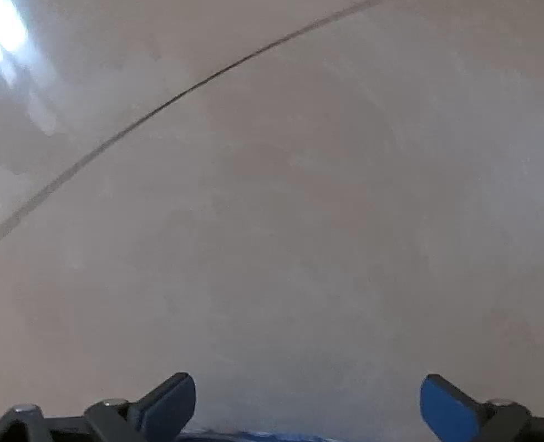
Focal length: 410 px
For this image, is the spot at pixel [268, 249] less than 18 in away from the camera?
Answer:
yes
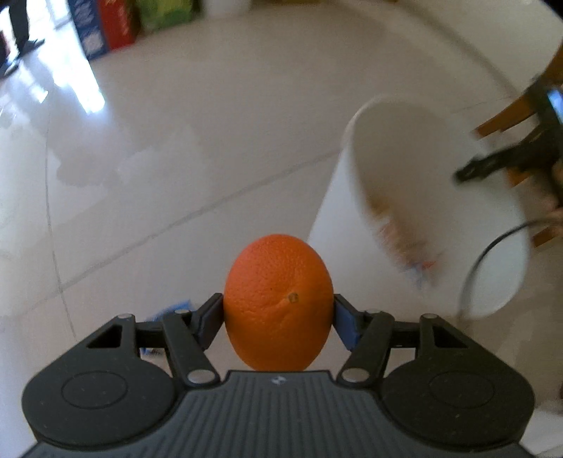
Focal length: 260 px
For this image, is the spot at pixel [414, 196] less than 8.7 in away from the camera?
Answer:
no
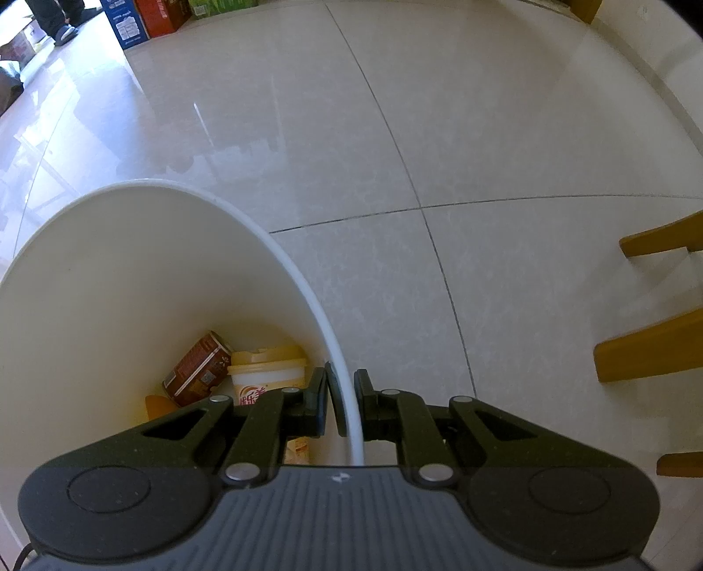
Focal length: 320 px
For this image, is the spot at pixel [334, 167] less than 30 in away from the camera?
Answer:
yes
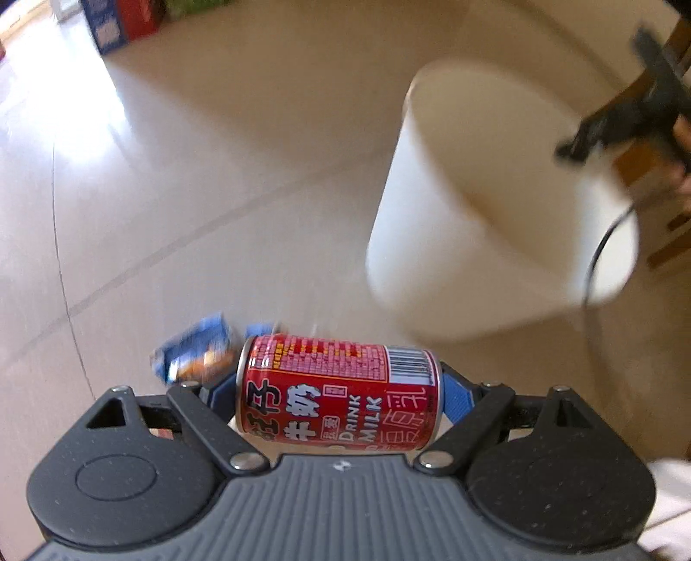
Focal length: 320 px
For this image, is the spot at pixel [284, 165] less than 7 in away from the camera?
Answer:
no
